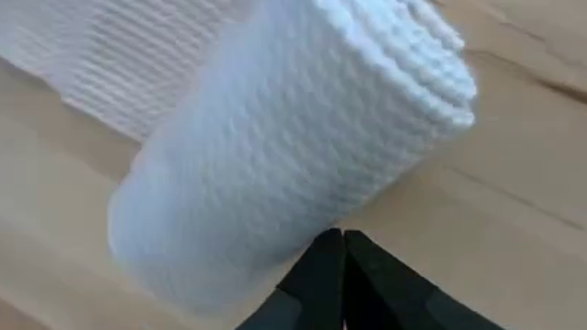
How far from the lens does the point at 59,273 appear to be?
182 millimetres

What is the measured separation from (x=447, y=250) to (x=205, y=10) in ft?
0.294

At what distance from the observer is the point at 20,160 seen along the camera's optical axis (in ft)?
0.549

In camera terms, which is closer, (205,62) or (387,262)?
(387,262)

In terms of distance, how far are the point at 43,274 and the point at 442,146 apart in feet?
0.531

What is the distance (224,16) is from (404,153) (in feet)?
0.193

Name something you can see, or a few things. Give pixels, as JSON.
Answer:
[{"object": "short thick roll", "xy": [292, 124]}]

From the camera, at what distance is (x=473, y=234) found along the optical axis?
4.64 inches

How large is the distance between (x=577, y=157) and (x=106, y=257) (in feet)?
0.499

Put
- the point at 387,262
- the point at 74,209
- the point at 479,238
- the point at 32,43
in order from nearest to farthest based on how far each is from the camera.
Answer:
the point at 387,262 < the point at 479,238 < the point at 32,43 < the point at 74,209

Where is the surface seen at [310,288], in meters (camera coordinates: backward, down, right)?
(-0.074, 0.020, 0.003)

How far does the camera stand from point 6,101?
6.29 inches

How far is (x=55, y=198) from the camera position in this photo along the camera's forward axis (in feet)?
0.552

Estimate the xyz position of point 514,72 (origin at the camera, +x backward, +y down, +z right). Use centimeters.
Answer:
(-10.2, -2.0, 4.9)

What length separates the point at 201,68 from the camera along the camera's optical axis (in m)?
0.125

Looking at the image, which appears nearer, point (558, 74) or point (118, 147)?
point (558, 74)

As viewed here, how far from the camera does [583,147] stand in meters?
0.102

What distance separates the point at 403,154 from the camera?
0.103m
